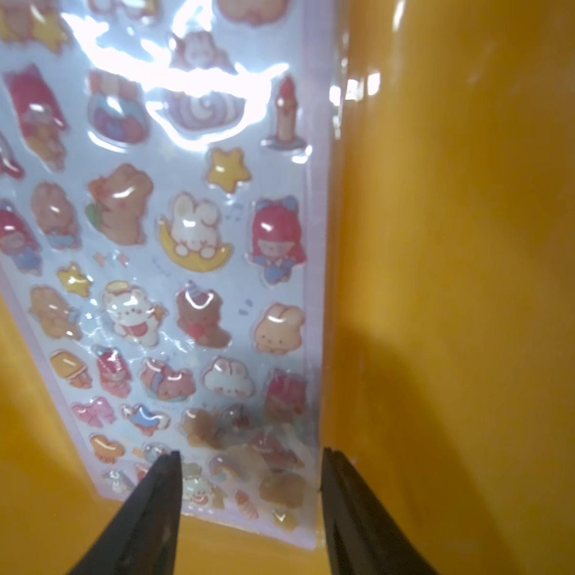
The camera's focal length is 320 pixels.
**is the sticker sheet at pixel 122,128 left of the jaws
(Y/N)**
Y

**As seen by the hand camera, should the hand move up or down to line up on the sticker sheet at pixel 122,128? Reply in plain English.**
Looks like up.

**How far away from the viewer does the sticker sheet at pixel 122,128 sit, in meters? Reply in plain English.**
Approximately 0.069 m.

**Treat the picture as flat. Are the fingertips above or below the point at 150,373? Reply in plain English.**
In the picture, the fingertips are below the point at 150,373.

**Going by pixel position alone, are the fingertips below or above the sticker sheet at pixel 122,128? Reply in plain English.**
The fingertips appear below the sticker sheet at pixel 122,128 in the photo.

